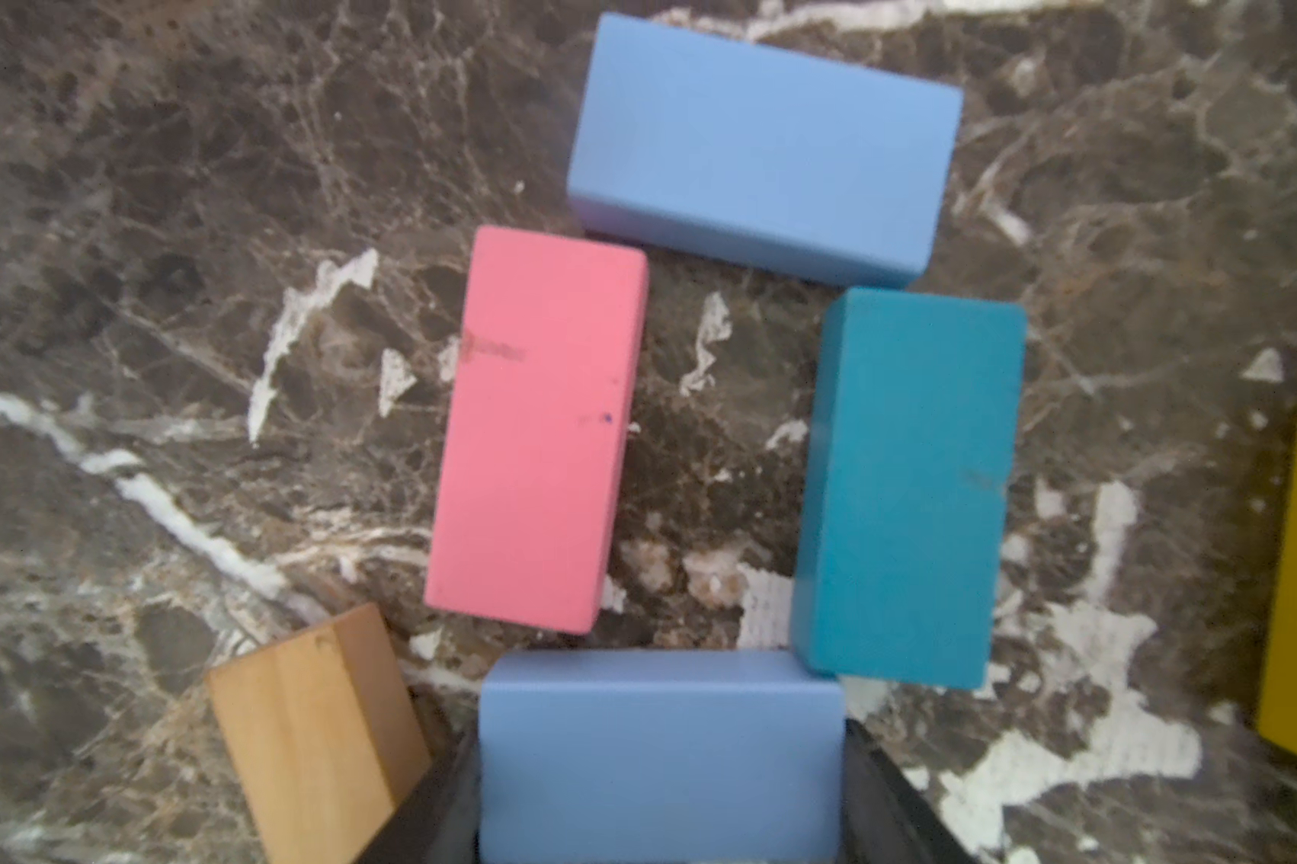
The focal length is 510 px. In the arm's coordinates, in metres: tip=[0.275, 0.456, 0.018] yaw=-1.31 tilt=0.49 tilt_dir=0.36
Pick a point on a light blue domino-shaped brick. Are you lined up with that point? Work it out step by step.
Light blue domino-shaped brick: pixel (659, 760)
Spot straight below the gripper: (661, 751)
Gap right in the picture ≈ 0.000 m
Gap up in the picture ≈ 0.004 m
Picture right, in the arm's axes = (cos(yaw), sin(yaw)) = (cos(-1.31), sin(-1.31)) = (0.258, -0.966)
Picture up, in the arm's axes = (-sin(yaw), cos(yaw)) = (0.966, 0.258)
Move = gap right × picture right + gap up × picture up = 0.000 × (0.258, -0.966) + 0.004 × (0.966, 0.258) = (0.004, 0.001) m
New position = tip + move = (0.275, 0.456) + (0.004, 0.001) = (0.279, 0.457) m
Distance to move = √(0.004² + 0.001²) = 0.004 m
Lined up (within 0.02 m)? 0.004 < 0.02, so yes
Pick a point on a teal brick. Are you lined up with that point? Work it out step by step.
Teal brick: pixel (911, 489)
Spot straight below the gripper: (661, 751)
Gap right in the picture ≈ 0.041 m
Gap up in the picture ≈ 0.046 m
Picture right, in the arm's axes = (cos(yaw), sin(yaw)) = (cos(-1.31), sin(-1.31)) = (0.258, -0.966)
Picture up, in the arm's axes = (-sin(yaw), cos(yaw)) = (0.966, 0.258)
Move = gap right × picture right + gap up × picture up = 0.041 × (0.258, -0.966) + 0.046 × (0.966, 0.258) = (0.055, -0.028) m
New position = tip + move = (0.275, 0.456) + (0.055, -0.028) = (0.330, 0.428) m
Distance to move = √(0.055² + (-0.028)²) = 0.062 m
Lined up (within 0.02 m)? 0.062 ≥ 0.02, so no
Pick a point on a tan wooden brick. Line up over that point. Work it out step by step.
Tan wooden brick: pixel (314, 750)
Spot straight below the gripper: (661, 751)
Gap right in the picture ≈ -0.059 m
Gap up in the picture ≈ 0.004 m
Picture right, in the arm's axes = (cos(yaw), sin(yaw)) = (cos(-1.31), sin(-1.31)) = (0.258, -0.966)
Picture up, in the arm's axes = (-sin(yaw), cos(yaw)) = (0.966, 0.258)
Move = gap right × picture right + gap up × picture up = -0.059 × (0.258, -0.966) + 0.004 × (0.966, 0.258) = (-0.011, 0.058) m
New position = tip + move = (0.275, 0.456) + (-0.011, 0.058) = (0.264, 0.514) m
Distance to move = √((-0.011)² + 0.058²) = 0.059 m
Lined up before the move (within 0.02 m)? 0.059 ≥ 0.02, so no
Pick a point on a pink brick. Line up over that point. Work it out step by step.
Pink brick: pixel (535, 427)
Spot straight below the gripper: (661, 751)
Gap right in the picture ≈ -0.020 m
Gap up in the picture ≈ 0.055 m
Picture right, in the arm's axes = (cos(yaw), sin(yaw)) = (cos(-1.31), sin(-1.31)) = (0.258, -0.966)
Picture up, in the arm's axes = (-sin(yaw), cos(yaw)) = (0.966, 0.258)
Move = gap right × picture right + gap up × picture up = -0.020 × (0.258, -0.966) + 0.055 × (0.966, 0.258) = (0.048, 0.034) m
New position = tip + move = (0.275, 0.456) + (0.048, 0.034) = (0.323, 0.490) m
Distance to move = √(0.048² + 0.034²) = 0.059 m
Lined up before the move (within 0.02 m)? 0.059 ≥ 0.02, so no
